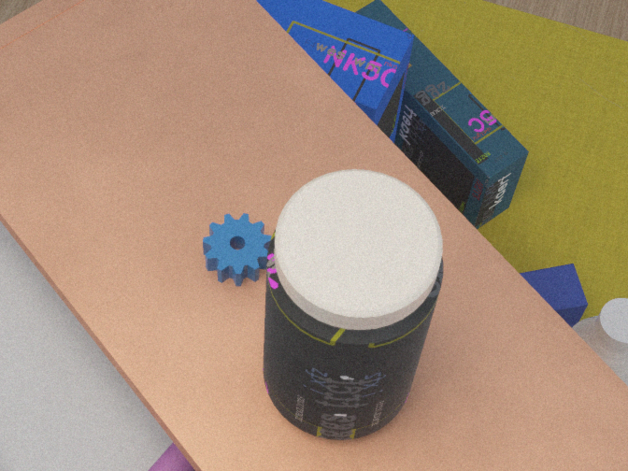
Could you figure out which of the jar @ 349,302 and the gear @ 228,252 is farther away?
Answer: Probably the gear.
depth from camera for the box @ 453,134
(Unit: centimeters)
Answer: It's about 97.9 centimeters away.
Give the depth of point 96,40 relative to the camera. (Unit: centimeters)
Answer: Its depth is about 69.9 centimeters.
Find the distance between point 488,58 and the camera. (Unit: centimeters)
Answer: Point 488,58 sits about 111.6 centimeters away.
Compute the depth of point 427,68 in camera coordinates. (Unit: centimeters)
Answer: Looks like 100.6 centimeters.
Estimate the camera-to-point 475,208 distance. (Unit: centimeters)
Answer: Maybe 100.9 centimeters.
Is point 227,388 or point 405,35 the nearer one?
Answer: The closer one is point 227,388.
